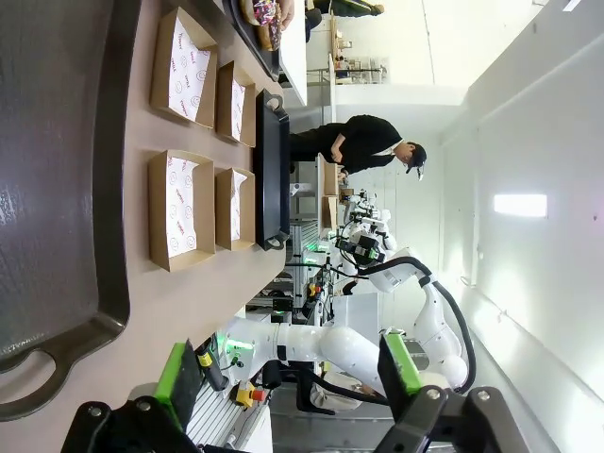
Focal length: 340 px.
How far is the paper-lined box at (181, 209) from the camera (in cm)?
45.9
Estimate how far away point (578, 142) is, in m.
1.82
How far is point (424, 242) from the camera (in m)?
4.60
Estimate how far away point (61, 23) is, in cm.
21.6
